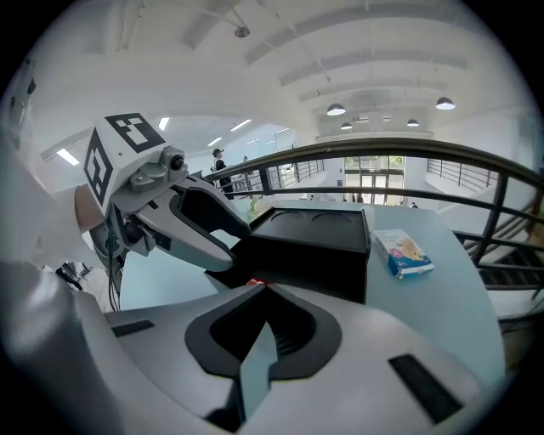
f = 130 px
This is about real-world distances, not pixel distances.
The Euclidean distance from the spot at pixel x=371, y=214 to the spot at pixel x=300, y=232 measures 21.7cm.
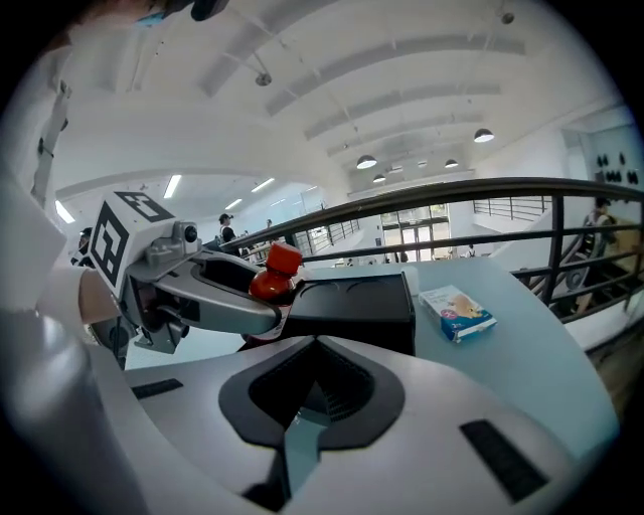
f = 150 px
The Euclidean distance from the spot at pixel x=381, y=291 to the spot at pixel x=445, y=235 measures 692.5cm.
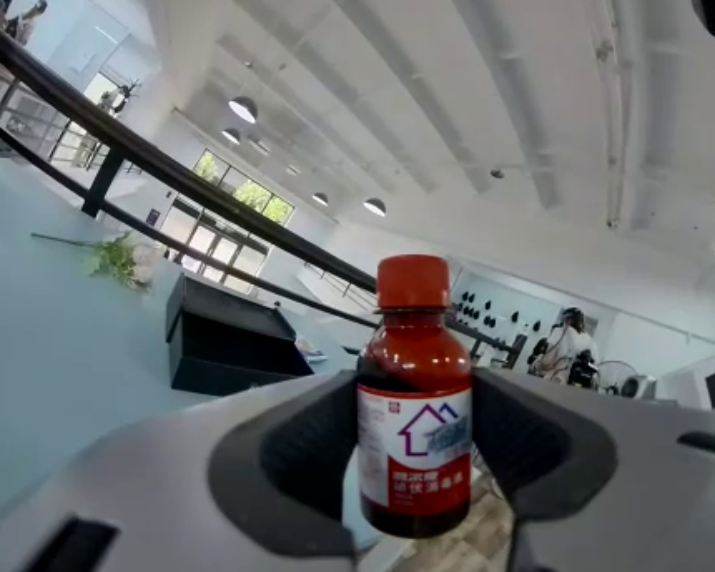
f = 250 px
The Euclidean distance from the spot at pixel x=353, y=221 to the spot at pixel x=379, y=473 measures 766.1cm.
